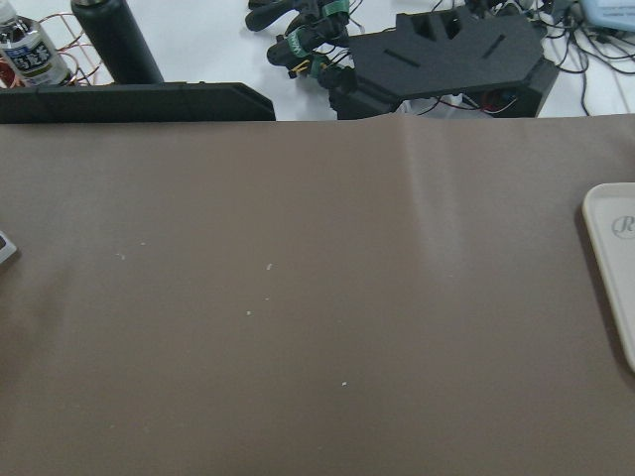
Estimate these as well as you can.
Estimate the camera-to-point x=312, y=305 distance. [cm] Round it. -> 47
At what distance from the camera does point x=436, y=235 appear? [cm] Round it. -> 50
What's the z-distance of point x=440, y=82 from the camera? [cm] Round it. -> 57
